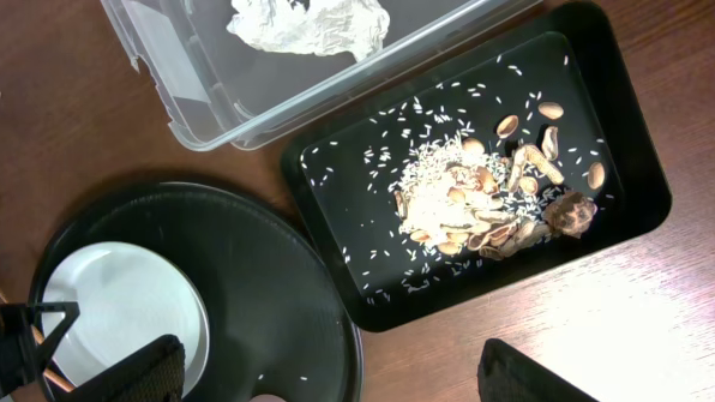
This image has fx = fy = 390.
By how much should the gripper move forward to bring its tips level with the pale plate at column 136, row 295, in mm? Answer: 265 mm
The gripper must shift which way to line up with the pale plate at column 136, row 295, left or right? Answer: left
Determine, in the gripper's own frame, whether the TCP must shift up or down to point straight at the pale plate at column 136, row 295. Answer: down
